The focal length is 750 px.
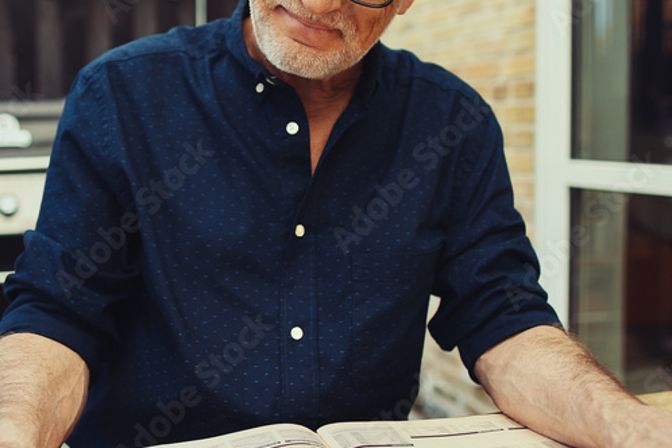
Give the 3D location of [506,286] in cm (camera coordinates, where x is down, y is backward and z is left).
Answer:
(10, -125, -27)

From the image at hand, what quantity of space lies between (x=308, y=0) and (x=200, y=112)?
275mm

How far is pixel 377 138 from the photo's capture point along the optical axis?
4.54 ft

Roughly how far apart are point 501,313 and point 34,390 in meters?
0.72

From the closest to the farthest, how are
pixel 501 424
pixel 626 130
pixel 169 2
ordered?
pixel 501 424 → pixel 626 130 → pixel 169 2

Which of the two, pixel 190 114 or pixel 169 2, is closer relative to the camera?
pixel 190 114

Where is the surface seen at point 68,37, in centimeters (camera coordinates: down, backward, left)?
(-99, -380, 142)

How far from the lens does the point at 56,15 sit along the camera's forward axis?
149 inches

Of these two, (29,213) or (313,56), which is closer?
(313,56)

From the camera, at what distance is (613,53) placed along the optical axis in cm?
285

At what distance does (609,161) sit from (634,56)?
39 centimetres

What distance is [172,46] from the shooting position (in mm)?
1376

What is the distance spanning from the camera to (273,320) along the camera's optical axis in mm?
1244

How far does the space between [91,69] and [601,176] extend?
2027 millimetres

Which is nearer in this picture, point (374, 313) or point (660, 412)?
point (660, 412)

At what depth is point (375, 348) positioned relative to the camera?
4.28 ft

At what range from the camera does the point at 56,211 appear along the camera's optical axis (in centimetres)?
117

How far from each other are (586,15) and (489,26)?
1.57 feet

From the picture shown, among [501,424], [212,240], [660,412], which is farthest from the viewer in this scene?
[212,240]

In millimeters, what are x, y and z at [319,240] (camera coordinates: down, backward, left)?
(29, -1285, 32)

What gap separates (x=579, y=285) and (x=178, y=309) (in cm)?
215

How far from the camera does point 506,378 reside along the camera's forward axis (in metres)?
1.11

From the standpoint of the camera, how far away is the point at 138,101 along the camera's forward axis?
1.30m
